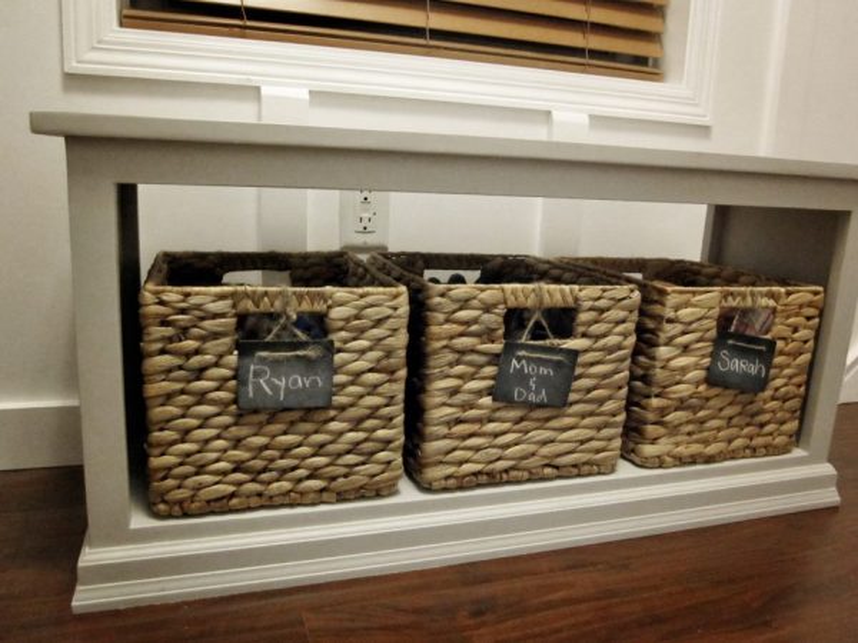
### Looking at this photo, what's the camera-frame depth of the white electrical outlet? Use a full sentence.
The white electrical outlet lies at roughly 146.4 centimeters from the camera.

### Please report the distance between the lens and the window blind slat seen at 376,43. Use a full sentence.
The z-distance from the camera to the window blind slat seen at 376,43 is 147.9 centimeters.

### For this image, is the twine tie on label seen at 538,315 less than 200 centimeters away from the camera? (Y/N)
Y.

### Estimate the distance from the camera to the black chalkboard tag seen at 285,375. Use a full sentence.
The camera's distance to the black chalkboard tag seen at 285,375 comes out to 105.3 centimeters.

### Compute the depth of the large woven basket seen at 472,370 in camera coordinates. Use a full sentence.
The depth of the large woven basket seen at 472,370 is 113.2 centimeters.

